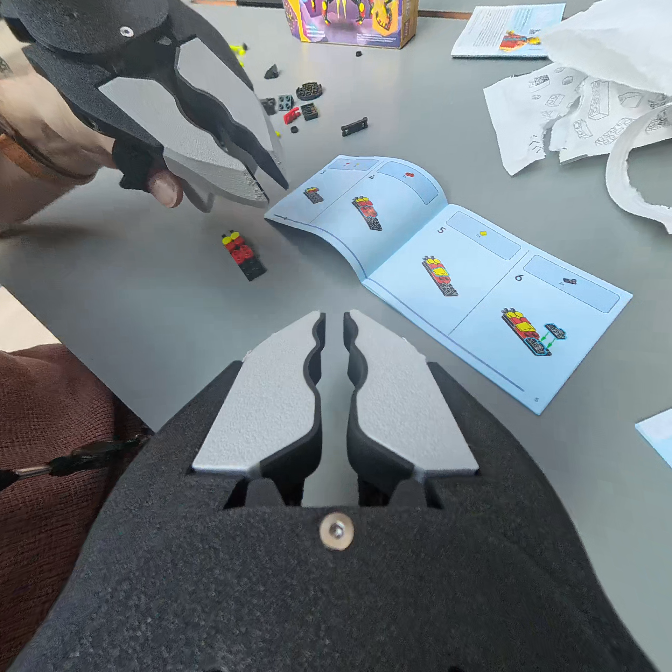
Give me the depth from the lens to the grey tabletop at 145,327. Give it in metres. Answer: 0.22
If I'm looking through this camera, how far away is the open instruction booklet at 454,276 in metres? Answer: 0.20
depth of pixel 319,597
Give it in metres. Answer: 0.04
